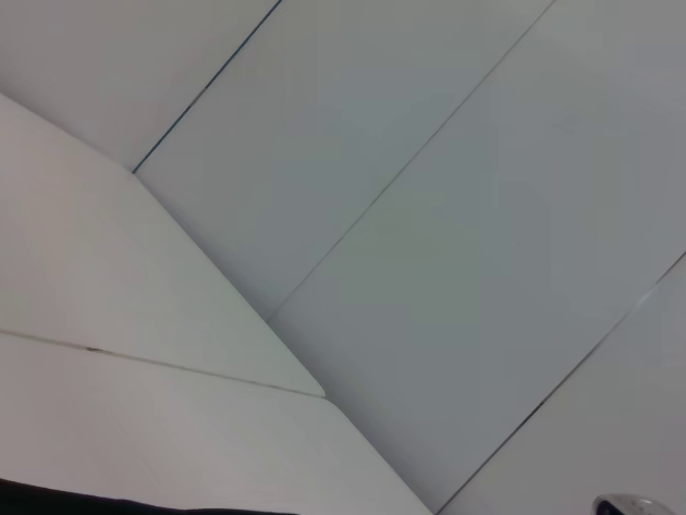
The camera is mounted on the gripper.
[INFO] the spot at column 76, row 293 depth (millimetres): 571
[INFO] the spot at column 200, row 83 depth estimate (millimetres): 1117
[INFO] depth reading for the spot at column 627, row 138 (millimetres): 898
[INFO] the spot at column 200, row 83 / the spot at column 259, row 258 distance (millimetres): 325
[INFO] the spot at column 348, row 360 z-depth (millimetres): 951
[INFO] the spot at column 261, row 267 distance from lens (millimetres): 1027
[INFO] the spot at column 261, row 267–the spot at column 627, row 138 distance (millimetres): 549
